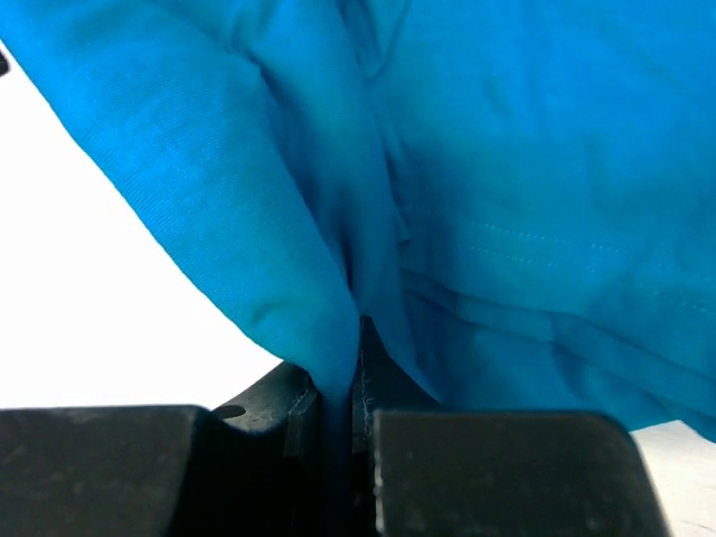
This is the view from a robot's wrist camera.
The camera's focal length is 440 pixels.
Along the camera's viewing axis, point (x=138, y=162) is 10 cm out.
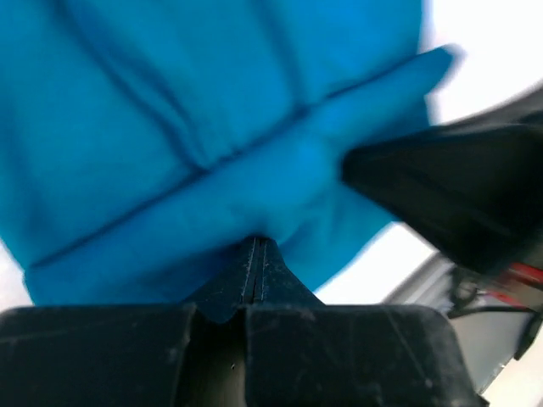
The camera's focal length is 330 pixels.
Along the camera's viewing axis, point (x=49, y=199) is 11 cm out.
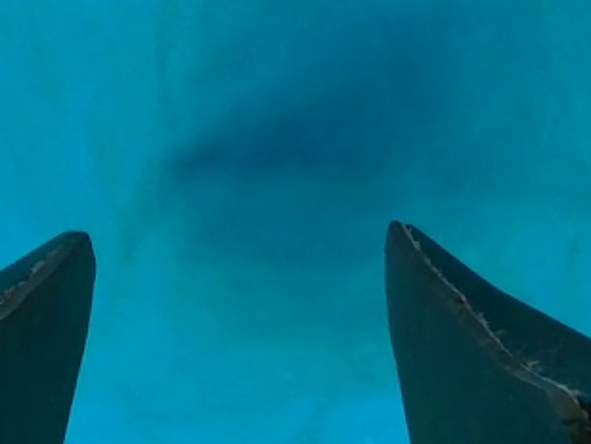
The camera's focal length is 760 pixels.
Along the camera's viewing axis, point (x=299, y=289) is 19 cm out.
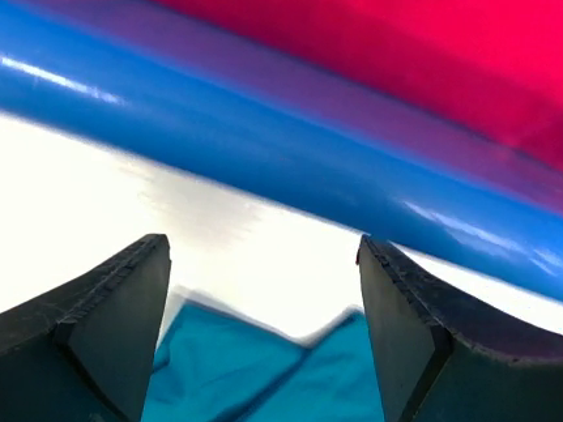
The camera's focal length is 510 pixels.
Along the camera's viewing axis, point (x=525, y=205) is 11 cm out.
